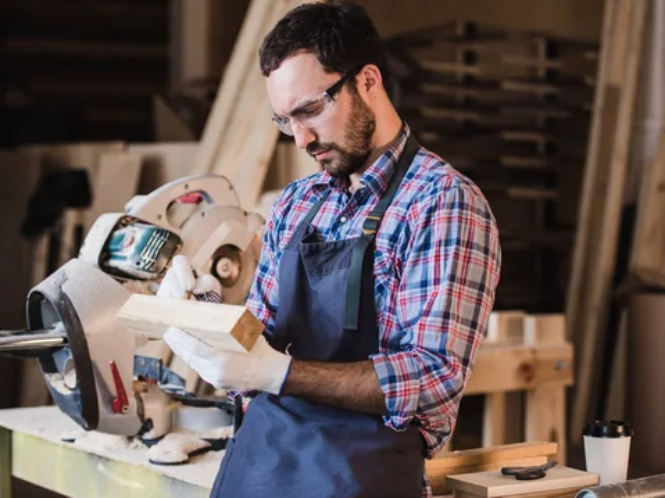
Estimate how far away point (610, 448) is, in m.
2.367
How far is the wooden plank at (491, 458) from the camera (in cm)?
248.4
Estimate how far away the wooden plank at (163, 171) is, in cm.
619.7
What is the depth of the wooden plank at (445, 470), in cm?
243.9
